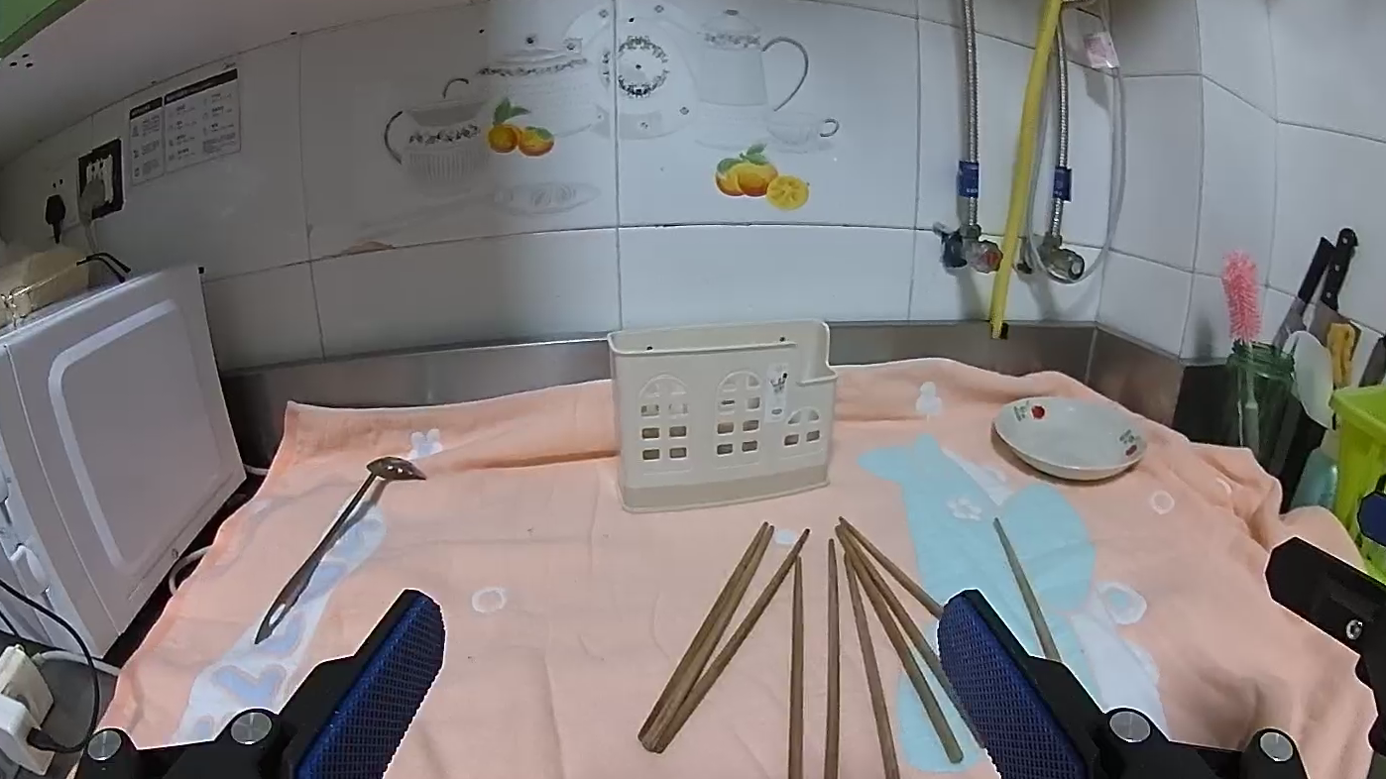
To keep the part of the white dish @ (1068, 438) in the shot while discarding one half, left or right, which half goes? left
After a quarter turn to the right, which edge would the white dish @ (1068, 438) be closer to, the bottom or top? bottom
